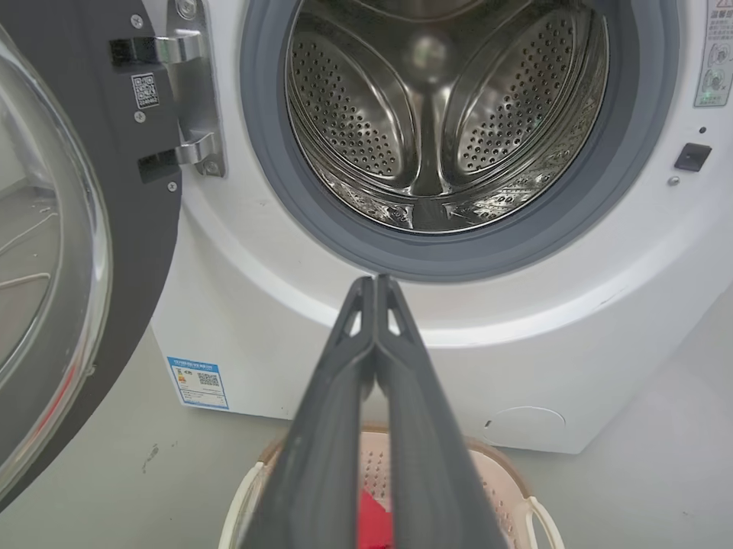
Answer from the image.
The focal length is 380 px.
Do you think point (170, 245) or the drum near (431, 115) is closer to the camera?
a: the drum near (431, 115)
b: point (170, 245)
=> b
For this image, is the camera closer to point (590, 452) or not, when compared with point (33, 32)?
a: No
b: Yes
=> a
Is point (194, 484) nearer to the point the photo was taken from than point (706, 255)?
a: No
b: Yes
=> a
